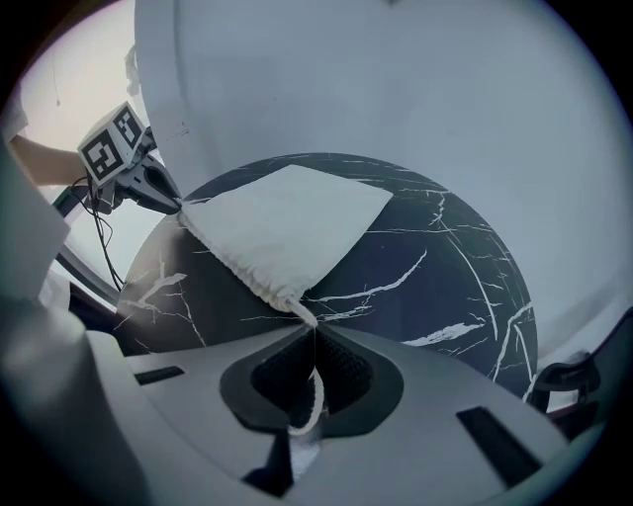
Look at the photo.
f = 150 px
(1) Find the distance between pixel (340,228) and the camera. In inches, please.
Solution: Roughly 8.0 inches from the viewpoint.
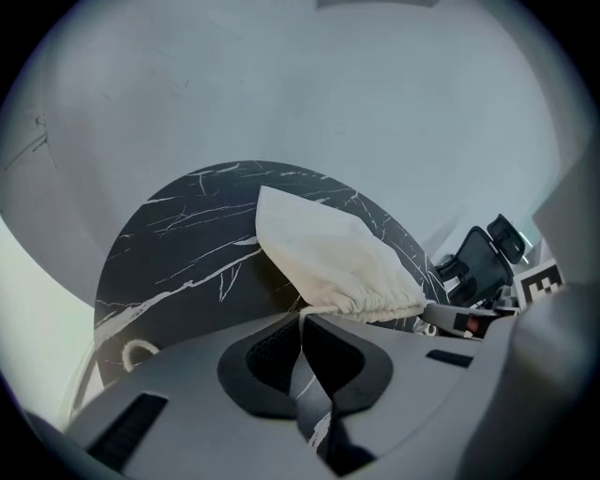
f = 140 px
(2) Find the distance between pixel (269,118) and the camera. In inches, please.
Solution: Roughly 25.8 inches from the viewpoint.
